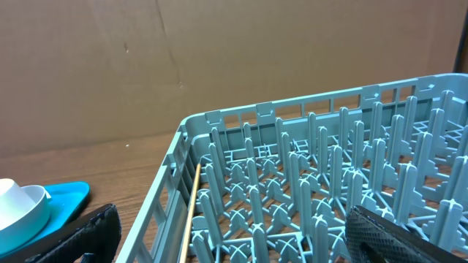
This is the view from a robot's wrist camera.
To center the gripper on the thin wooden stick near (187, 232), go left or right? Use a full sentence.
With the gripper as reference, the thin wooden stick near (187, 232) sits to the left.
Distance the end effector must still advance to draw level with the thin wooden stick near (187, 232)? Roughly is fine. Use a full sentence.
The remaining forward travel before the fingers are even with the thin wooden stick near (187, 232) is 14 cm.
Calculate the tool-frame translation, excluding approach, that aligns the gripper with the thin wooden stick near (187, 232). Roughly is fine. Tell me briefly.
You'd move 6 cm to the left and 17 cm down.
